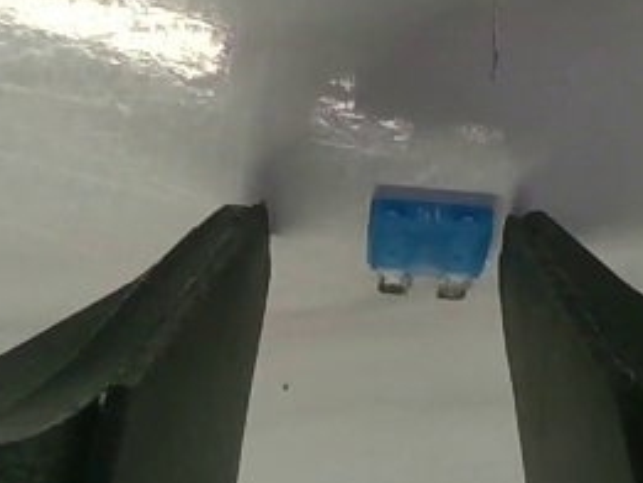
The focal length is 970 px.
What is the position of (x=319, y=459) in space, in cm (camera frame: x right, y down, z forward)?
(0.0, 4.0, 19.0)

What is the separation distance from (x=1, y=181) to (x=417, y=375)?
3.00 inches

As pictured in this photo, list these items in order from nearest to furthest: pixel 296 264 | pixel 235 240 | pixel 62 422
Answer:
pixel 62 422 < pixel 235 240 < pixel 296 264

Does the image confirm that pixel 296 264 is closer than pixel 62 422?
No

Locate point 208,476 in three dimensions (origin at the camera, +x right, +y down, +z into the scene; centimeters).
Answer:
(-1.2, 2.5, 10.8)

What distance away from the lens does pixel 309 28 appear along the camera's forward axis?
0.131 m

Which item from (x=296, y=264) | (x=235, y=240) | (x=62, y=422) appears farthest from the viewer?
(x=296, y=264)

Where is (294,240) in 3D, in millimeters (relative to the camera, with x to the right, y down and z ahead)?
(-4, -1, 156)

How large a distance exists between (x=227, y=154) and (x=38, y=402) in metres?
0.075

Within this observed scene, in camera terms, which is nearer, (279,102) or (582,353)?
(582,353)

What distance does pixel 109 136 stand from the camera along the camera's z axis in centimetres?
14.7

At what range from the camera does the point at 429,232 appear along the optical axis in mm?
149

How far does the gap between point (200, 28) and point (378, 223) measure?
0.040m

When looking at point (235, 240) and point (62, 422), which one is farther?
point (235, 240)

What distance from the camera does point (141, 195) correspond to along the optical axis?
0.154 m

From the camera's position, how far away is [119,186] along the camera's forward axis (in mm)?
153

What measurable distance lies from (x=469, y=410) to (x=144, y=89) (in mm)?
81

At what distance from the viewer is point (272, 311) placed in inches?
6.55

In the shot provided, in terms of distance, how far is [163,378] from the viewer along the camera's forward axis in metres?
0.088

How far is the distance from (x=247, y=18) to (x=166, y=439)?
0.065m

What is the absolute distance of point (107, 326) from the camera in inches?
3.83

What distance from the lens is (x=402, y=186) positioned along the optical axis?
146 millimetres
